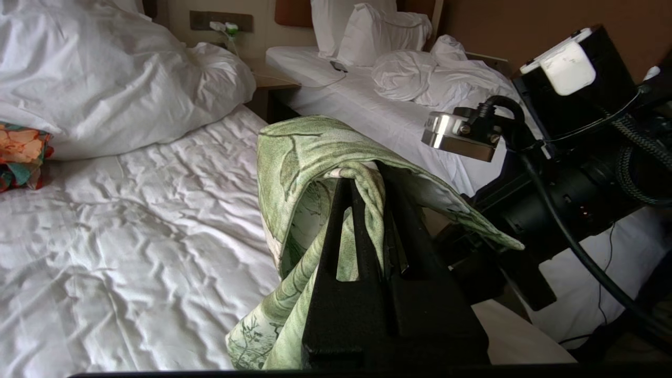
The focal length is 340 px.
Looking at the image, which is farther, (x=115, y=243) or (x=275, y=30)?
(x=275, y=30)

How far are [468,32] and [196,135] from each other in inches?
79.51

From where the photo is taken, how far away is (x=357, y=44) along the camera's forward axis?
1.864 meters

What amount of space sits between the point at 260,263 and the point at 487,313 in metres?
0.435

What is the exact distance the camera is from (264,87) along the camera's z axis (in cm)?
166.9

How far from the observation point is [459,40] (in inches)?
89.73

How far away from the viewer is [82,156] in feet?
2.579

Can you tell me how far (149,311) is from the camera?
1.714 ft

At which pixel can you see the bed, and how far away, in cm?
(132, 237), 63.2 cm

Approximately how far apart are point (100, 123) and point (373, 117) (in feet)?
3.419

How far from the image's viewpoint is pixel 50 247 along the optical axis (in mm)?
587

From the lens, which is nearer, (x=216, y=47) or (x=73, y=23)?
(x=73, y=23)

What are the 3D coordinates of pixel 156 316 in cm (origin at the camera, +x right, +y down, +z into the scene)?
(-27.0, 18.4, 51.7)

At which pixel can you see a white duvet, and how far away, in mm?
[105, 69], 783 mm

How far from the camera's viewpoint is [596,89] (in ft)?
0.776

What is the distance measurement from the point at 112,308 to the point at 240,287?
0.624 feet

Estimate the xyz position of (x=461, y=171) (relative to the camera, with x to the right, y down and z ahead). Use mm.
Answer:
(463, -88, 1222)

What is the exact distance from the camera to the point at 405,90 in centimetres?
159.4

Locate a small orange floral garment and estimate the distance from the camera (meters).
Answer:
(21, 153), 0.660 meters

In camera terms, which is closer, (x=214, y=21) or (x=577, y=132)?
(x=577, y=132)
